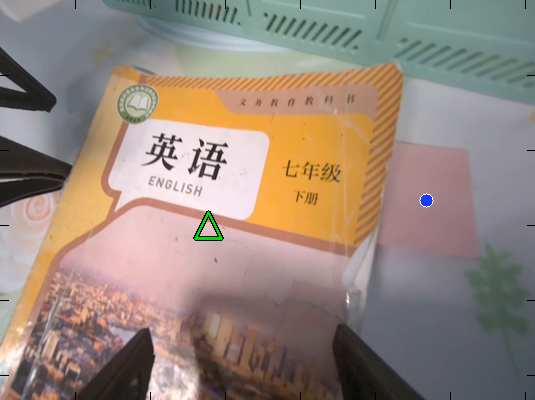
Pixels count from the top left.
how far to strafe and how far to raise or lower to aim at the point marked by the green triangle In the wrist camera view, aligning the jaws with the point marked by the green triangle takes a move of 1.5 centimetres to the left and 2.3 centimetres up.
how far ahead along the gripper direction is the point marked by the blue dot The remaining forward travel before the fingers are even with the point marked by the blue dot is 3.9 centimetres.
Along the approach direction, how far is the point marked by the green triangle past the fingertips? The gripper's remaining advance to be level with the point marked by the green triangle is 4.3 centimetres.
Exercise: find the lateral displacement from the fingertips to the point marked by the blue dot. The lateral move that lines the hand up with the point marked by the blue dot is 9.5 centimetres to the right.
